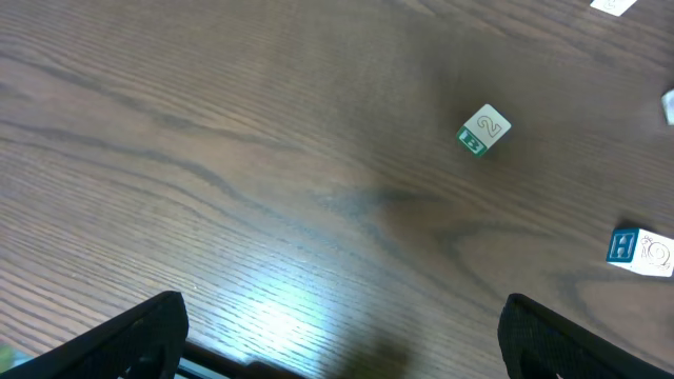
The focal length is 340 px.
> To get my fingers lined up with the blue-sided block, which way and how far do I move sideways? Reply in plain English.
Best guess: 243 mm right.
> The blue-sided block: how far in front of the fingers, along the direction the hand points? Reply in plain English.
Approx. 170 mm.
